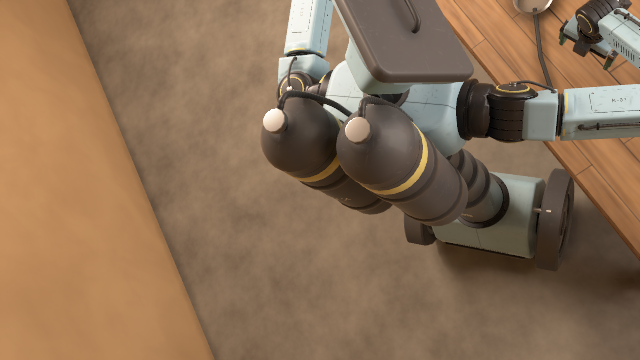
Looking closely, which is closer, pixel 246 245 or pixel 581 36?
pixel 581 36

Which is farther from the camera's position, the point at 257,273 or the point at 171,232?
the point at 171,232

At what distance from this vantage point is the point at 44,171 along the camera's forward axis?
260.6 cm

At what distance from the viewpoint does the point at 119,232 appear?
279.2 cm

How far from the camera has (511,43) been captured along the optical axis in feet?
5.73

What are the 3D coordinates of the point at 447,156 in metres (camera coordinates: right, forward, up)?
(0.295, 1.419, 0.054)

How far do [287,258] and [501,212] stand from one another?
1077 millimetres

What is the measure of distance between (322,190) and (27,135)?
1.94m

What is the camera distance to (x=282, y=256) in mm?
2777

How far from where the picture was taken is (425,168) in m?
1.08

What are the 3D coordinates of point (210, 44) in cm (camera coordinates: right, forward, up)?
(-58.7, 328.3, 72.6)

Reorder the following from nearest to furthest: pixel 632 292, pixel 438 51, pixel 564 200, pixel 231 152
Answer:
pixel 438 51 → pixel 564 200 → pixel 632 292 → pixel 231 152

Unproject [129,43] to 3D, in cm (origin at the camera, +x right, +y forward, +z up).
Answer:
(-110.7, 355.9, 79.3)

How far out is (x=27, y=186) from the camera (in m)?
2.45

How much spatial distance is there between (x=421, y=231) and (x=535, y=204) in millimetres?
404

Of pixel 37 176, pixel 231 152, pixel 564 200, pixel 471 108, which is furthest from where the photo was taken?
pixel 231 152

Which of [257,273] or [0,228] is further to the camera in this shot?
[257,273]

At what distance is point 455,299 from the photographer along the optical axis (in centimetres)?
239.6

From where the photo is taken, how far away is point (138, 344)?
2.42 meters

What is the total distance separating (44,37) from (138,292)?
1629 mm

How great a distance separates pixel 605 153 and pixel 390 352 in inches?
49.31

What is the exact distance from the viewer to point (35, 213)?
2.39 meters

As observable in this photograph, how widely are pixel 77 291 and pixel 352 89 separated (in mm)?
1551
